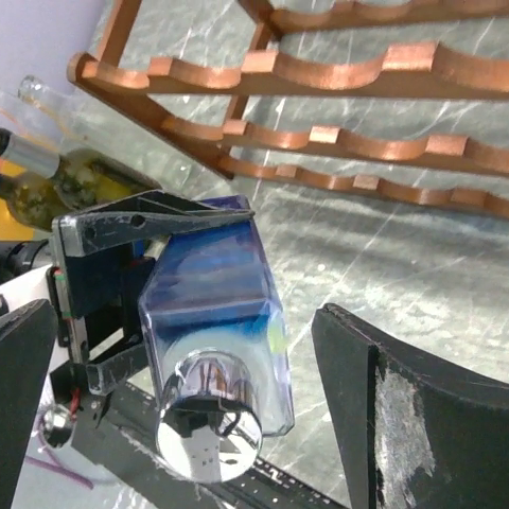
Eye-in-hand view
the blue bottle at (208,302) range from camera ... 20.2cm
grip width for the blue bottle at (208,302) ... 6.0cm
point-to-point distance the blue bottle at (208,302)–the scalloped rail at (420,71) ... 16.1cm
